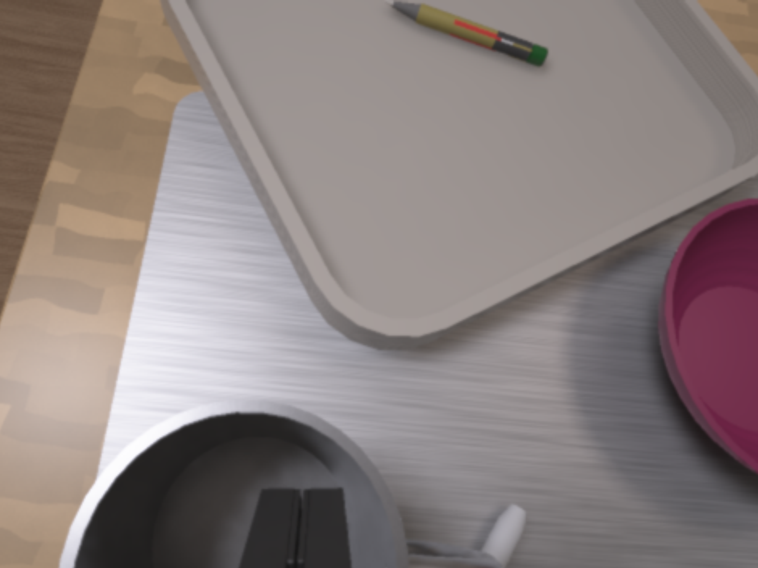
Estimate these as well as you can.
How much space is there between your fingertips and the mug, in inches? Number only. 3.3
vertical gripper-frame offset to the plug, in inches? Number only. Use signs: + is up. -2.6
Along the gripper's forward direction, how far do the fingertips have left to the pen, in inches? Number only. 8.5
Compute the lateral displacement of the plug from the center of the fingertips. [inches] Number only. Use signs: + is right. 2.7
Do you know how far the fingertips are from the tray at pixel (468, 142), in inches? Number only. 8.0
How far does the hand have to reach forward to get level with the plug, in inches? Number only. 1.9
